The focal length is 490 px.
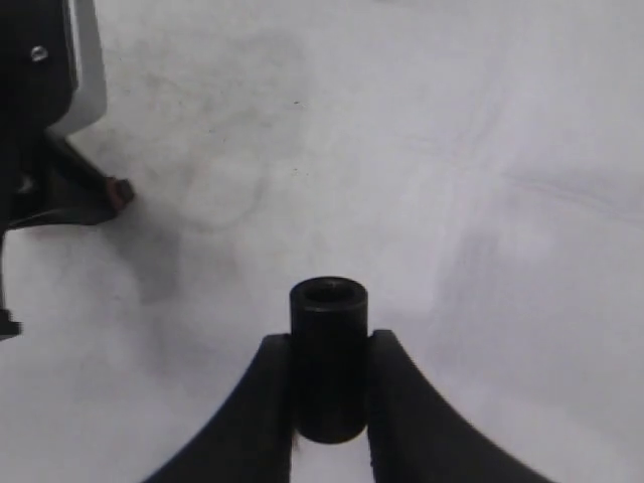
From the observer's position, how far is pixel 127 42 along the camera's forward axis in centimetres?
29.5

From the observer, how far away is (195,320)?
0.265 m

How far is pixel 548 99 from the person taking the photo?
0.955 feet

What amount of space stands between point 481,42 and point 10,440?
13.36 inches

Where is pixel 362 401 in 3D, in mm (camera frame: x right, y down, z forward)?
(8, 41, 110)

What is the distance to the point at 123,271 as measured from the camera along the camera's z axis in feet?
0.886

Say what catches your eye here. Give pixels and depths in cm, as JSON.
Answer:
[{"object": "black sleeve", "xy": [329, 315], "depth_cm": 10.3}]

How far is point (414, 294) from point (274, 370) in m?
0.182

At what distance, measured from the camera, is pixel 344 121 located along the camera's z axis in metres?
0.287

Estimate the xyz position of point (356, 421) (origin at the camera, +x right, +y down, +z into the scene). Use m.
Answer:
(0.007, 0.045, 0.110)

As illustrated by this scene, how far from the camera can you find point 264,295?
0.880 ft

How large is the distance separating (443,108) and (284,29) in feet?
0.348

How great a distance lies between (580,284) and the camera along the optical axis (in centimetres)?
27.0

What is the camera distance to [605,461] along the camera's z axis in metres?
0.249

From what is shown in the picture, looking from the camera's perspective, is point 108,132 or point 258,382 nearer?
point 258,382

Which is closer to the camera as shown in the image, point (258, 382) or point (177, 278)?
point (258, 382)

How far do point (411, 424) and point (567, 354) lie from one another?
0.219m

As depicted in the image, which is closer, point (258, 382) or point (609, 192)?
point (258, 382)
